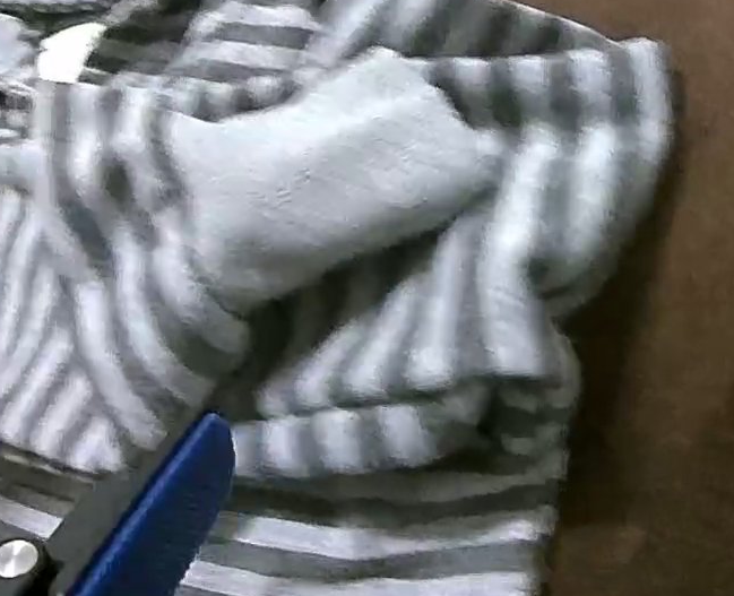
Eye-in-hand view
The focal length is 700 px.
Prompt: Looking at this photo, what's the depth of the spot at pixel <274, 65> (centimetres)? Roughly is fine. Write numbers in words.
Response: Twenty-five centimetres

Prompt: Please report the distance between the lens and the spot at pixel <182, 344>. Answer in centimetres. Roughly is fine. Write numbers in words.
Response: Eighteen centimetres

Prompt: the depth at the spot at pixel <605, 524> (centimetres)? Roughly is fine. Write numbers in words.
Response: Sixteen centimetres

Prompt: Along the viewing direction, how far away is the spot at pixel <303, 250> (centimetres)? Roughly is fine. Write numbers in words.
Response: Eighteen centimetres

